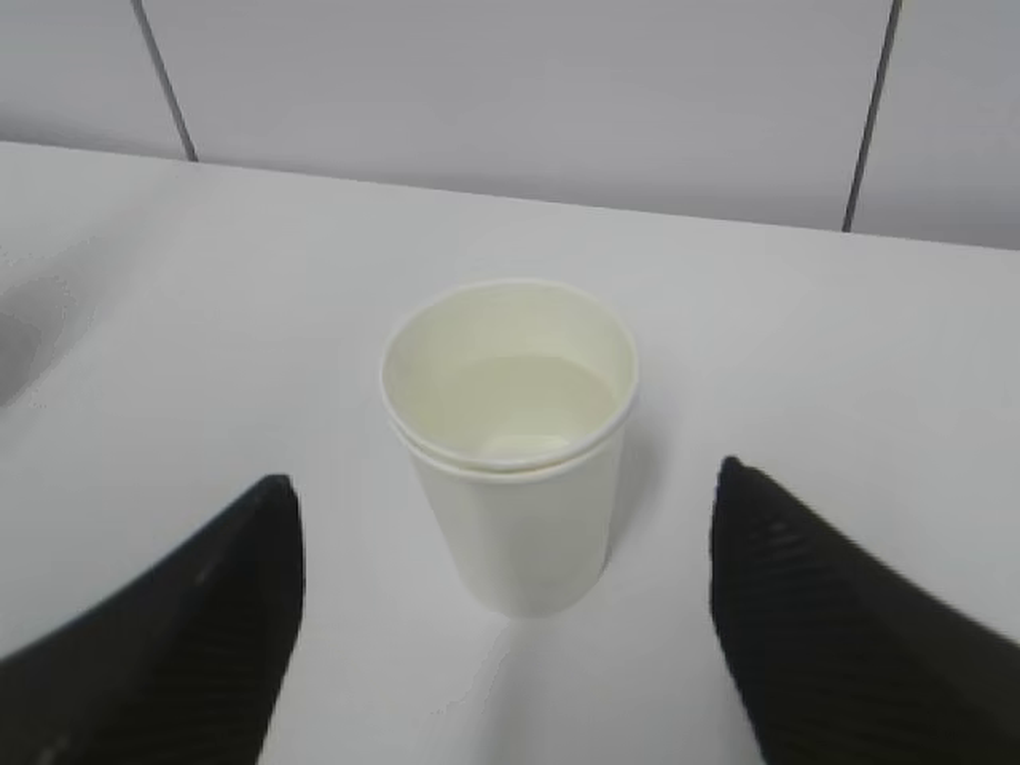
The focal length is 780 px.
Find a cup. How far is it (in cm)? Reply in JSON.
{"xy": [512, 375], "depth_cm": 26.1}
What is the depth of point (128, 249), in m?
0.446
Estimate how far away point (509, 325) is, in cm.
25.2
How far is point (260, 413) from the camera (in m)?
0.339
